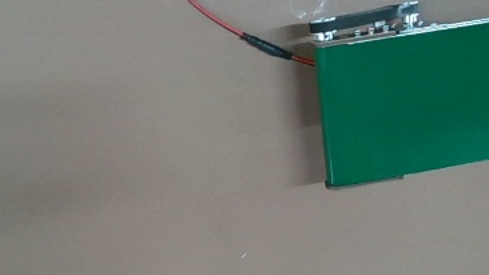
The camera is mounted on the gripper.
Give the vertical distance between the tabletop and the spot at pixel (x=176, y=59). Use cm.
Its height is 0.0 centimeters.
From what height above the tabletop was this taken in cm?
The camera is at 56.6 centimeters.
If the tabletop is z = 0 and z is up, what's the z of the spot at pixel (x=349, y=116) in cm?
It's 6.9 centimeters up.
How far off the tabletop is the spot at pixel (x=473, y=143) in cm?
Its height is 7.5 centimeters.
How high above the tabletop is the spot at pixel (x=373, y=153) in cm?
It's 7.2 centimeters up.
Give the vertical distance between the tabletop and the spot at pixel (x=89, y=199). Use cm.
Its height is 0.0 centimeters.
